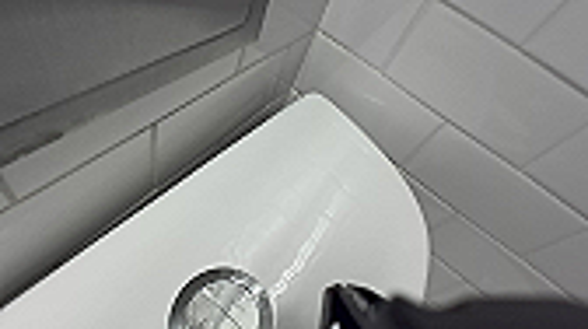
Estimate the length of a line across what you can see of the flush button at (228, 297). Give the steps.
Real size ≈ 5.7 cm
Endpoints: (176, 297), (267, 297)
Size in pixels = 267 - 176 = 91 px
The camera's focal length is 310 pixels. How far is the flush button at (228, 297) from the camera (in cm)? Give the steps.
Depth = focal length · real size / size in pixels = 310 · 5.7 / 91 = 19.4 cm
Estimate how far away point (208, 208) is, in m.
0.238
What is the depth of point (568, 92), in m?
0.249
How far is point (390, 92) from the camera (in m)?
0.336
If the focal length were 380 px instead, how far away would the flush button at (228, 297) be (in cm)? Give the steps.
Depth = focal length · real size / size in pixels = 380 · 5.7 / 91 = 23.8 cm
